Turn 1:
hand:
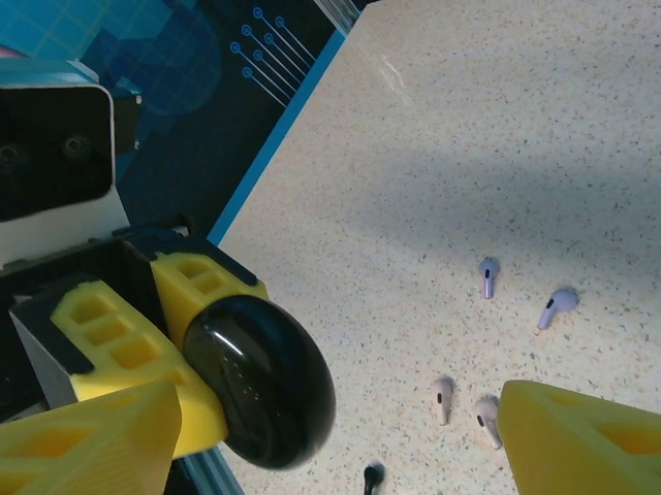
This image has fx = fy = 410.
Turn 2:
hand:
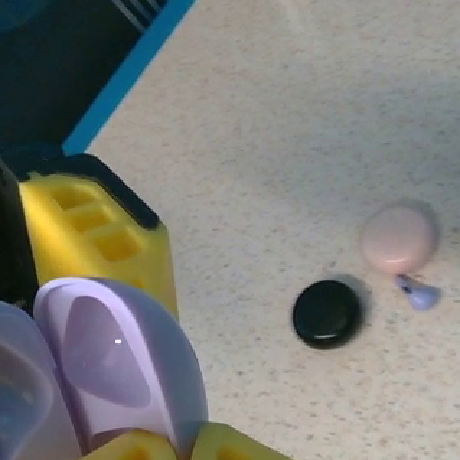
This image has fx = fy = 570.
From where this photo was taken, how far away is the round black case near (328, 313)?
376 mm

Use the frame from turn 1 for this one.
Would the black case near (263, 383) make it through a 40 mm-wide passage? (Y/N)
Y

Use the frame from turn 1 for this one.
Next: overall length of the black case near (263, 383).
46 mm

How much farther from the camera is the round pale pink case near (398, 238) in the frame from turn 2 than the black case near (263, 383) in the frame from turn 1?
276 mm

